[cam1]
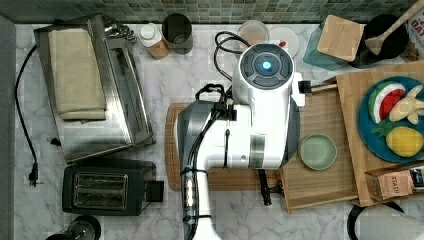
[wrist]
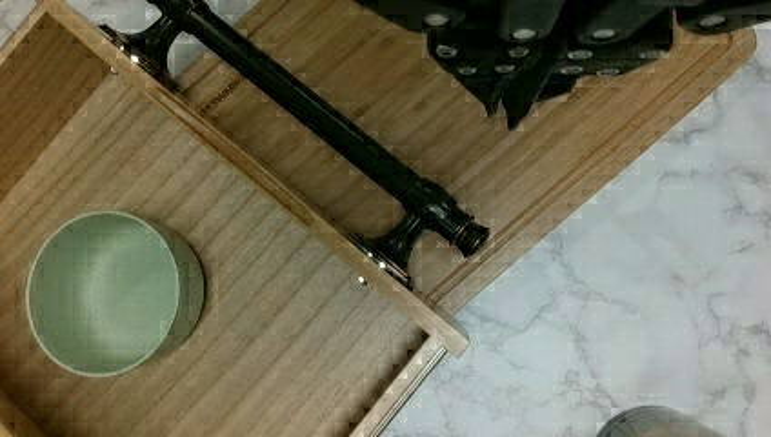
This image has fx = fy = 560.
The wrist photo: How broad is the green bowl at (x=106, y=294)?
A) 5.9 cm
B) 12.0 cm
B) 12.0 cm

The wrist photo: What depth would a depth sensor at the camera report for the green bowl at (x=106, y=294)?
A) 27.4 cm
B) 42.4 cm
B) 42.4 cm

